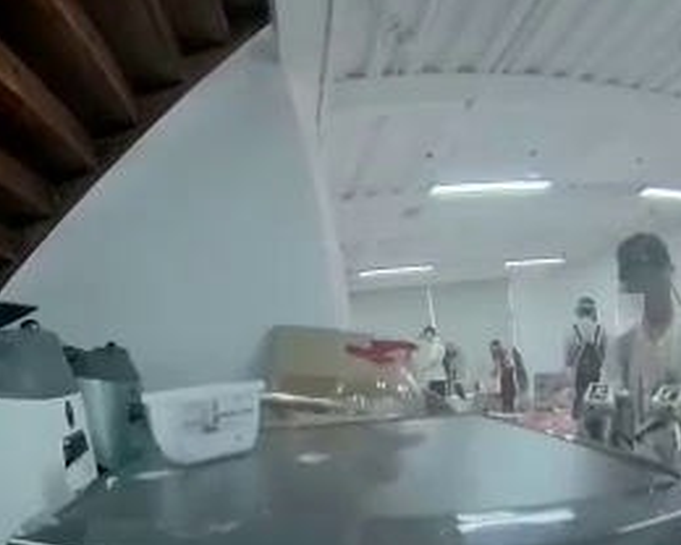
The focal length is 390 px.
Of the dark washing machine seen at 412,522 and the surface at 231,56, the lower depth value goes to the dark washing machine seen at 412,522.
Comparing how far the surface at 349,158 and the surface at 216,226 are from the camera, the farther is the surface at 349,158.
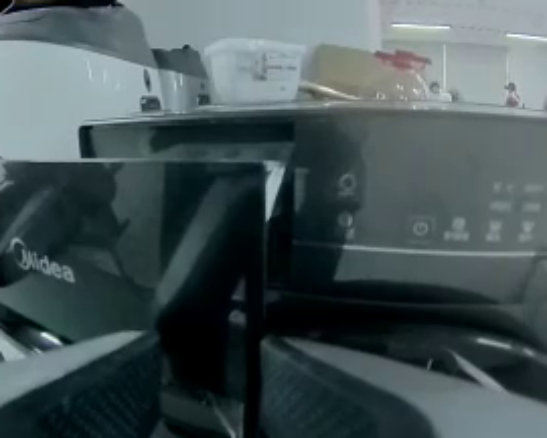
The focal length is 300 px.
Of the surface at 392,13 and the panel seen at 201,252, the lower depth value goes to the panel seen at 201,252.
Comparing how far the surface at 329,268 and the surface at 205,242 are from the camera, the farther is the surface at 329,268.
